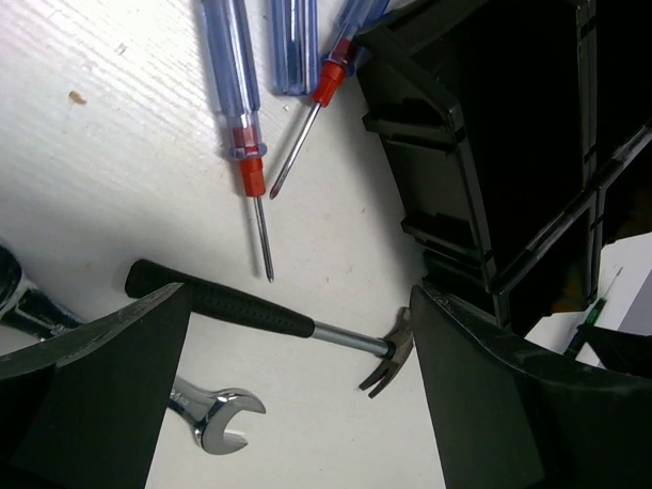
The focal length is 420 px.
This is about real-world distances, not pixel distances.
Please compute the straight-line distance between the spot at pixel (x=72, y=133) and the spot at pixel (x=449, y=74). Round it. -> 25cm.
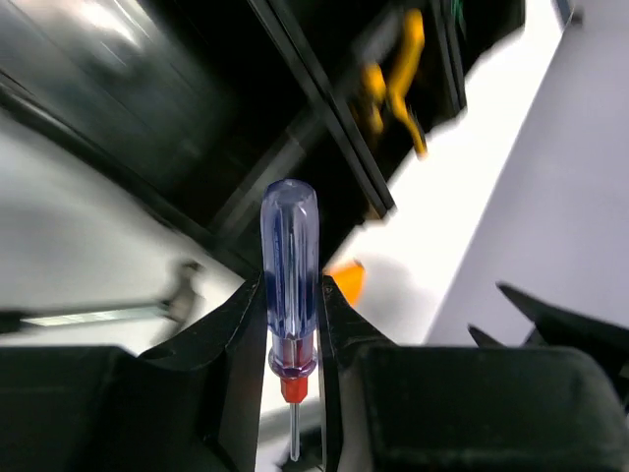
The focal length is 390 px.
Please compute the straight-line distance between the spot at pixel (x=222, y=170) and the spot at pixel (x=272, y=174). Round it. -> 4cm.
